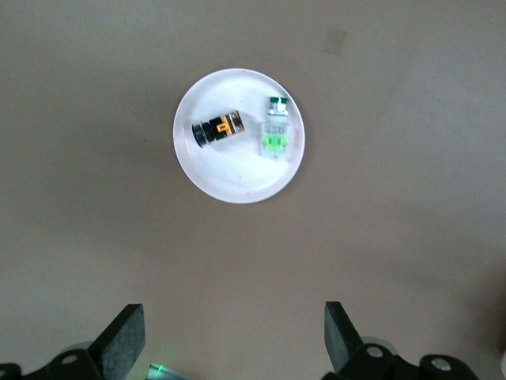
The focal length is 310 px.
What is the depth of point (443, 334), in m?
0.497
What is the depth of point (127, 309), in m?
0.141
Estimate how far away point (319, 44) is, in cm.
39.1
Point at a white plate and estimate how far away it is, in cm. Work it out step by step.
Location: (229, 169)
Endpoints: (230, 69), (247, 202)
Size in the image = sqrt((247 - 230)^2 + (202 - 69)^2) = 134 px
Physical size: about 18.5 cm
Distance = focal length * physical size / size in the image = 310 * 18.5 / 134 = 42.8 cm
